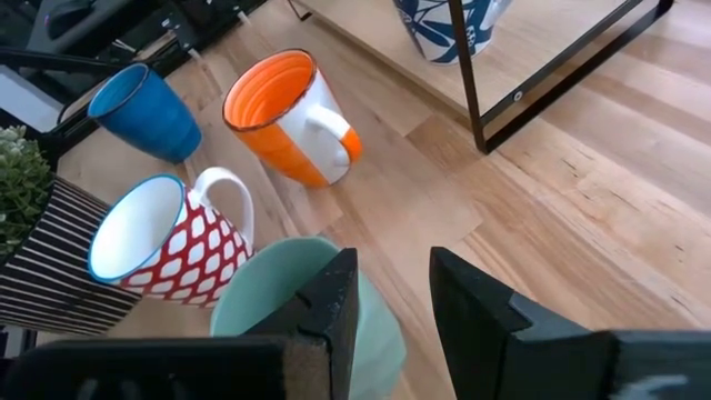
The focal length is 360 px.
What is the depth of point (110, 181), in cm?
51.6
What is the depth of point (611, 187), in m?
0.245
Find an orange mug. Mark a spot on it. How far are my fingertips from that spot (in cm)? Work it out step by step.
Where the fingertips would meet: pixel (397, 262), depth ≈ 10.9 cm
Orange mug: pixel (282, 115), depth ≈ 25.6 cm
Ahead = object depth − fingertip depth = 25.6 − 10.9 = 14.7 cm
Right of the fingertips ≈ -6.7 cm
Down from the fingertips ≈ -8.0 cm
Total distance = √(ahead² + right² + down²) = √(14.7² + (-6.7)² + (-8.0)²) = 18.0 cm
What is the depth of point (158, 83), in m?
0.423
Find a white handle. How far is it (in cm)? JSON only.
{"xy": [216, 173], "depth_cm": 26.8}
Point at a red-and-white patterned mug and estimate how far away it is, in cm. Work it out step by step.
Pixel: (169, 250)
Opposite edges: (161, 297), (185, 186)
Size in the image = √((185 − 161)² + (297 − 186)²) = 114 px
True size ≈ 8.1 cm
Distance from the camera = focal length × true size ÷ size in the image = 360 × 8.1 ÷ 114 = 25.6 cm
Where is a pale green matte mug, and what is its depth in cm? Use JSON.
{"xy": [280, 270], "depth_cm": 21.6}
